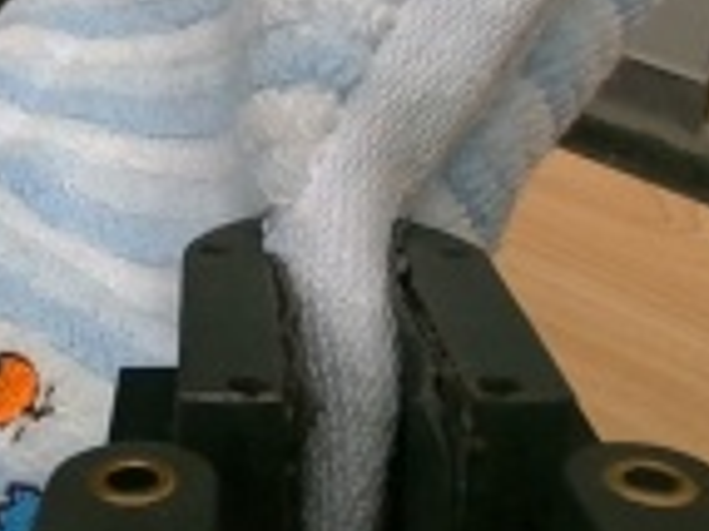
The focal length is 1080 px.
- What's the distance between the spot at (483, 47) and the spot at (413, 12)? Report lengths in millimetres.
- ~8 millimetres
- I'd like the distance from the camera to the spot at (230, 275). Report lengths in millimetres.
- Around 94 millimetres.
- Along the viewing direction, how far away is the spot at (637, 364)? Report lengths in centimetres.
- It's 39.3 centimetres away.
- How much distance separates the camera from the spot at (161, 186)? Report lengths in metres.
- I'd say 0.131 metres.
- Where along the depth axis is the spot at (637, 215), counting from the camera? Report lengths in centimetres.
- Roughly 45.2 centimetres.
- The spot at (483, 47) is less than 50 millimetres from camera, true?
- No.
